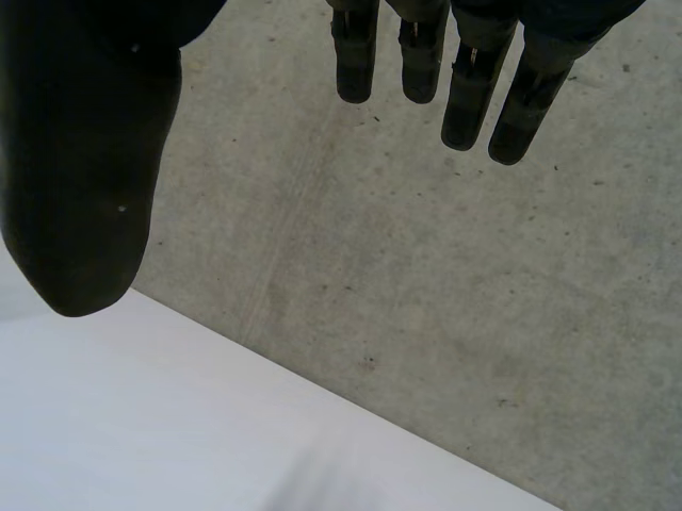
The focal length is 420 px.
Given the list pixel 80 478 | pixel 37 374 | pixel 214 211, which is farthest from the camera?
pixel 214 211

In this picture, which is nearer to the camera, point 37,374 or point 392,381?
point 37,374

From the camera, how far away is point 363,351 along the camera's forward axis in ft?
2.19

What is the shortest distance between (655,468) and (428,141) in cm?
55.4

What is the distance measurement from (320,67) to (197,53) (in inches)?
8.76

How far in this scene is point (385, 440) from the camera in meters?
0.60

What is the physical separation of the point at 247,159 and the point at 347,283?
0.27 m

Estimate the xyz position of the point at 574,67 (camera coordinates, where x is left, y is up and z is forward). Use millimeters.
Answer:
(-323, 251, 564)

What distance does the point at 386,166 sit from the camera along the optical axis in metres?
0.64

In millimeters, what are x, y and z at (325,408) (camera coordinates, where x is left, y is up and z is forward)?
(17, -233, 623)

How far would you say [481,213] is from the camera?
60.9 cm

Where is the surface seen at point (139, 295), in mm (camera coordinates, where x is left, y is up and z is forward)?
(355, -78, 750)

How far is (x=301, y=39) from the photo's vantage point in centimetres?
66.2

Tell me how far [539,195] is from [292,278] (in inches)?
15.43

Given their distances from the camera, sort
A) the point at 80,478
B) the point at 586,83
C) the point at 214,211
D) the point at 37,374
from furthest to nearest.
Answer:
the point at 214,211 > the point at 586,83 > the point at 37,374 > the point at 80,478

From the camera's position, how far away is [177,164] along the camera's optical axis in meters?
0.73

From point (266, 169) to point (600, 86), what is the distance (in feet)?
1.62

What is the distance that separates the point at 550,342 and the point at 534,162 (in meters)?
0.26

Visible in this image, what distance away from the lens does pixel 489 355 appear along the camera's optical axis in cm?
61.8

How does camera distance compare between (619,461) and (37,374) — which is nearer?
(37,374)

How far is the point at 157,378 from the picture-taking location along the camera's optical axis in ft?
1.76

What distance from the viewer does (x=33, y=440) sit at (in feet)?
1.24
